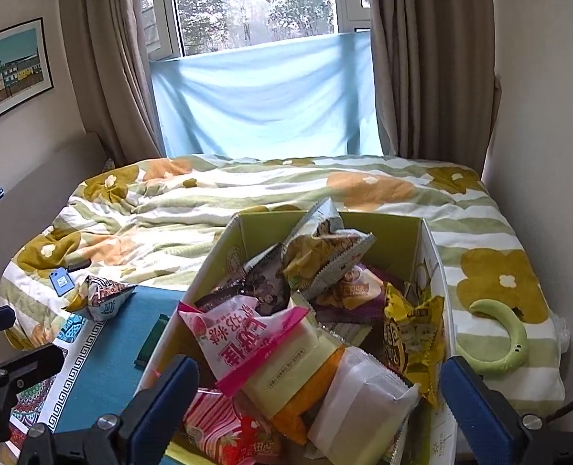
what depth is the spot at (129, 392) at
334 millimetres.
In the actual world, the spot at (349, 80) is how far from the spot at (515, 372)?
They're about 1361 millimetres apart.
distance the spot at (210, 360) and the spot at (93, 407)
About 307 millimetres apart.
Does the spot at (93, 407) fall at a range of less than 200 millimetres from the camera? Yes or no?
no
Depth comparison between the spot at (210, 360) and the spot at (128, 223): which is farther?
The spot at (128, 223), I'd say.
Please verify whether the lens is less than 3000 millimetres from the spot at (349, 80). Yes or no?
yes
